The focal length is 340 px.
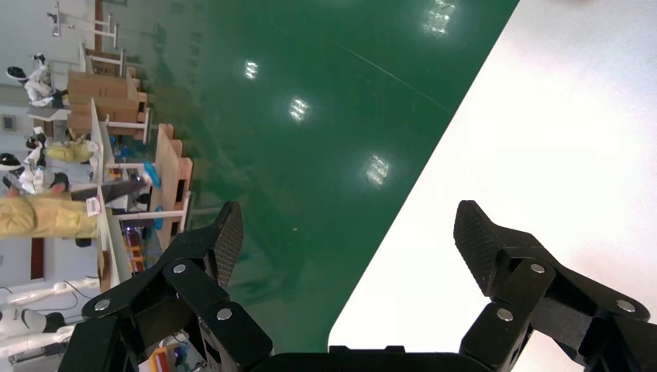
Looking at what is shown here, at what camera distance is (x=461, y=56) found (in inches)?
12.30

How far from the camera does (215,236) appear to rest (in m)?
0.128

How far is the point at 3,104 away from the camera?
3.086m

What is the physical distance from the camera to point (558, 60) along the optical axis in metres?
0.224

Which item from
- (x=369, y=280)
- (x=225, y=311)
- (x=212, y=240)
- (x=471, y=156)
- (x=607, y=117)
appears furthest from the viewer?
(x=369, y=280)

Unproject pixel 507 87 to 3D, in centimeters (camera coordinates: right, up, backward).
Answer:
(13.3, 7.6, -25.0)

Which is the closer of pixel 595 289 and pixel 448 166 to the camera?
pixel 595 289

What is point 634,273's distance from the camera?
20.0 cm

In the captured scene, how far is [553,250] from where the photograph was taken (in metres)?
0.233

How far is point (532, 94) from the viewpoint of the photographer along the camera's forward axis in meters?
0.237

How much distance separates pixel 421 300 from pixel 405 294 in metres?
0.018

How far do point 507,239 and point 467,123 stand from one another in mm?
177

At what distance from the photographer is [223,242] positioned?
0.437 feet

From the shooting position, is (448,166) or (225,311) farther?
(448,166)

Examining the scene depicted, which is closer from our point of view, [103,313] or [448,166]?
[103,313]

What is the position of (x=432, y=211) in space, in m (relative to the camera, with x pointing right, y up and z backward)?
(0.094, -0.020, -0.305)

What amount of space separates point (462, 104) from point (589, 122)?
0.090 metres

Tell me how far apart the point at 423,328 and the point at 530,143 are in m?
0.193

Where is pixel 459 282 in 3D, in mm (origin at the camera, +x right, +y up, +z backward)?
(112, -80, -289)

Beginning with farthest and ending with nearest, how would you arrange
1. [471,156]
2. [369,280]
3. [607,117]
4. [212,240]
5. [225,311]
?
1. [369,280]
2. [471,156]
3. [607,117]
4. [212,240]
5. [225,311]

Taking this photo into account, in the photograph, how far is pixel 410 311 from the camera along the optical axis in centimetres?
33.3

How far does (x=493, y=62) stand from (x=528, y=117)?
52 millimetres

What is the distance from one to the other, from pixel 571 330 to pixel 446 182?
20.1cm
